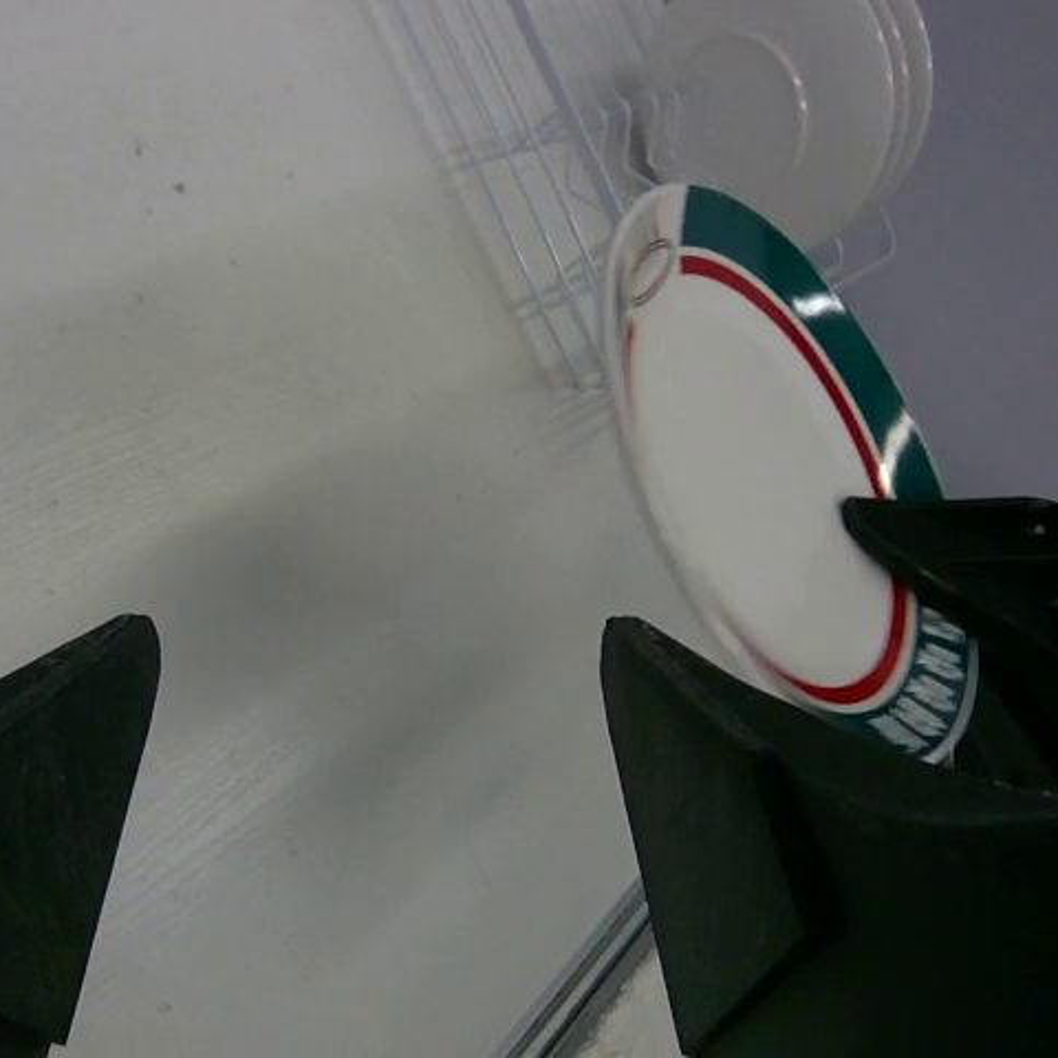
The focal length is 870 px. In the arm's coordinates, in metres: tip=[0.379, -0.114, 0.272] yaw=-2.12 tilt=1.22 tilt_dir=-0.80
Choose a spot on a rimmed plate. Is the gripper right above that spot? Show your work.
Rimmed plate: at (763, 413)
Where the gripper would land: (54, 714)
Offset right in the image ≈ 0.174 m
Offset up in the image ≈ 0.093 m
Image right, in the arm's axes = (cos(yaw), sin(yaw)) = (cos(-2.12), sin(-2.12)) = (-0.522, -0.853)
Image up, in the arm's axes = (-sin(yaw), cos(yaw)) = (0.853, -0.522)
Move = offset right × image right + offset up × image up = 0.174 × (-0.522, -0.853) + 0.093 × (0.853, -0.522) = (-0.011, -0.197) m
New position = tip + move = (0.379, -0.114) + (-0.011, -0.197) = (0.368, -0.311) m
Distance to move = √((-0.011)² + (-0.197)²) = 0.197 m
Lined up (within 0.02 m)? 0.197 ≥ 0.02, so no
